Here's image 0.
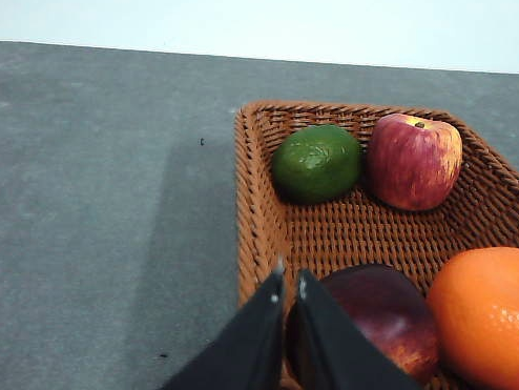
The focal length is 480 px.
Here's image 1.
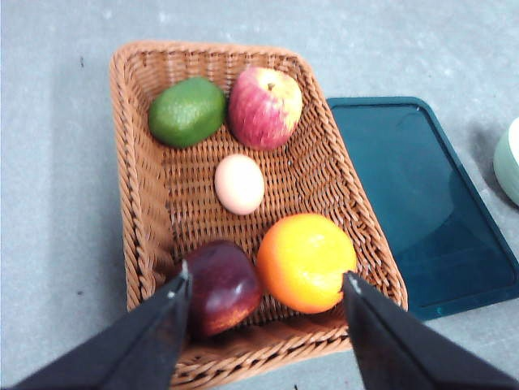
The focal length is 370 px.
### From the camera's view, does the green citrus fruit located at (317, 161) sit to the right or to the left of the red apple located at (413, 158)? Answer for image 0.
left

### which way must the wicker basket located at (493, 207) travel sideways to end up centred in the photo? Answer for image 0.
left

